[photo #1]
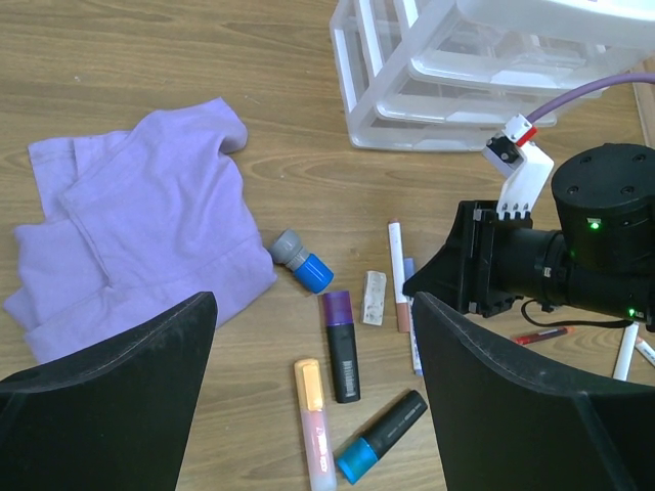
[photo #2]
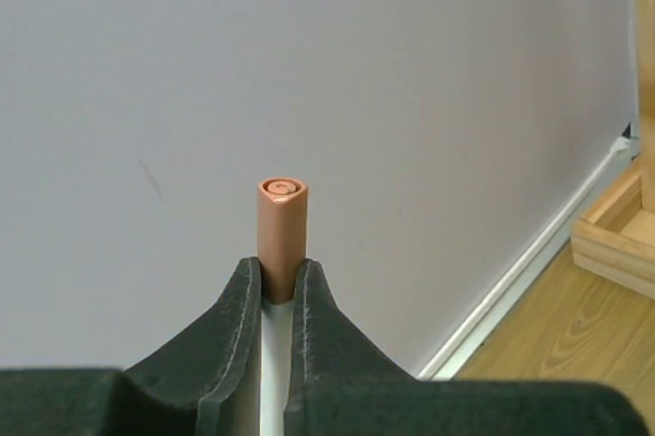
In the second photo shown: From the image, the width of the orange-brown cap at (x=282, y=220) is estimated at 1.2 cm.
